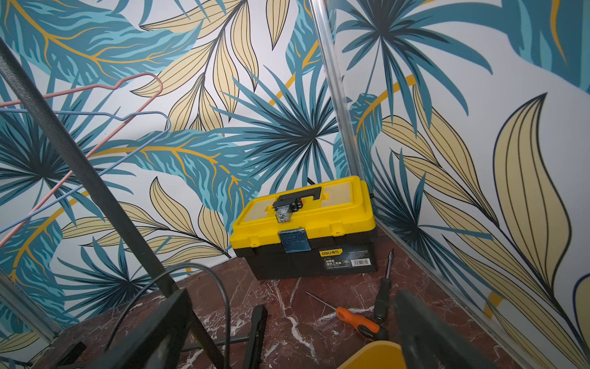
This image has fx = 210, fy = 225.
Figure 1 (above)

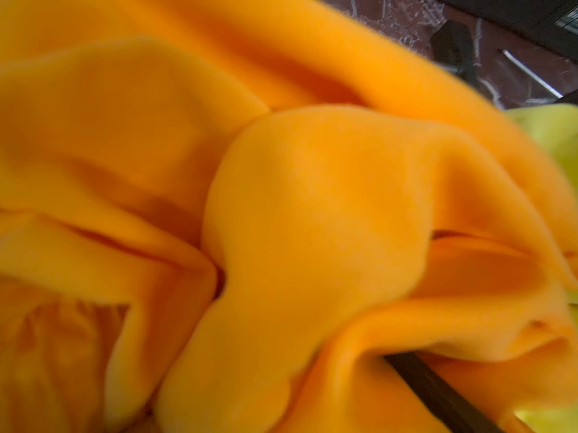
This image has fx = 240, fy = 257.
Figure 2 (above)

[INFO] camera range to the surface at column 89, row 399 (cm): 6.5
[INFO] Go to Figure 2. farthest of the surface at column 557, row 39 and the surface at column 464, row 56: surface at column 557, row 39
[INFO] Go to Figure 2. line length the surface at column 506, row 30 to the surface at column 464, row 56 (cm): 16.7
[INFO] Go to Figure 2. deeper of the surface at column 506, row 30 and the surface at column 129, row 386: surface at column 506, row 30
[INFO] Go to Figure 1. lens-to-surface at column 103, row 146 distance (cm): 61.8
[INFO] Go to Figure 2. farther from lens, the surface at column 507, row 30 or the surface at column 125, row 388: surface at column 507, row 30
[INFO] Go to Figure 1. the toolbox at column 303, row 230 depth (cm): 46.1
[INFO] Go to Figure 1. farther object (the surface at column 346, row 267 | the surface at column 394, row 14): surface at column 346, row 267
